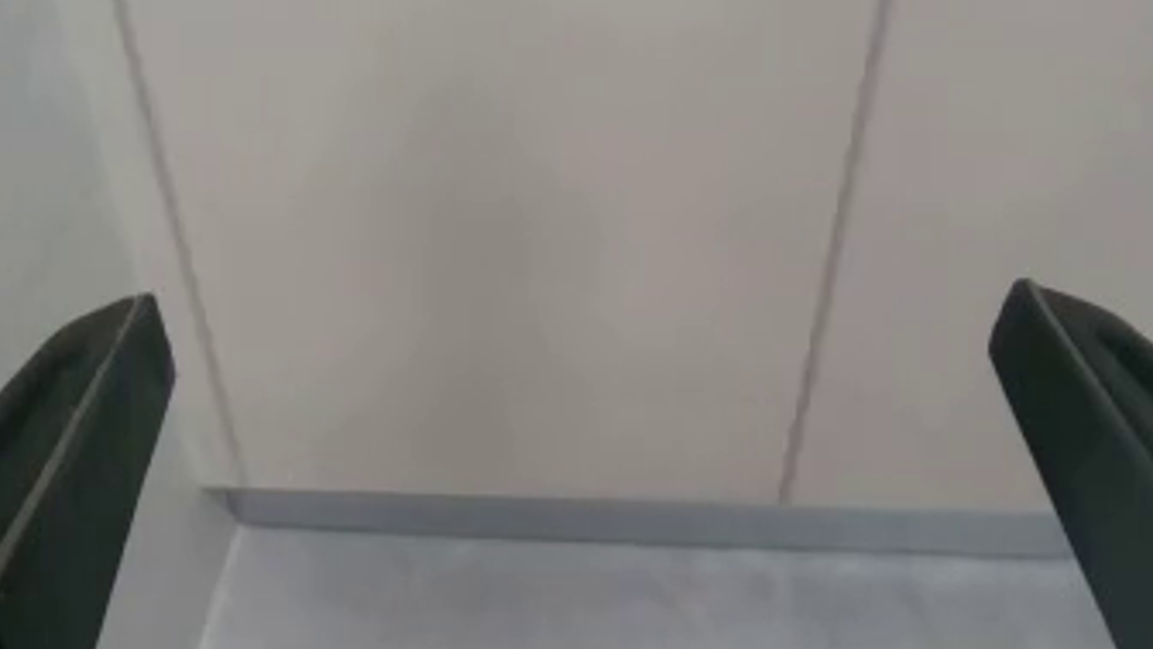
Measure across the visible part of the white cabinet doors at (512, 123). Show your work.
Real span: about 39.9 cm
Edge pixels: (162, 123), (852, 123)
Span in pixels = 852 - 162 = 690 px
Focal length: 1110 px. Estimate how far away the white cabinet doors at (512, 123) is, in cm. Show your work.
Distance from the camera = focal length * real span / span in pixels = 1110 * 39.9 / 690 = 64.2 cm
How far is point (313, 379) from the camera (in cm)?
77.7
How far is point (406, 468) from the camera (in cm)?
83.0
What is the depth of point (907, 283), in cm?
68.9
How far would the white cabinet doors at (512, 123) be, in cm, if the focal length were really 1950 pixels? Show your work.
Distance from the camera = focal length * real span / span in pixels = 1950 * 39.9 / 690 = 112.8 cm
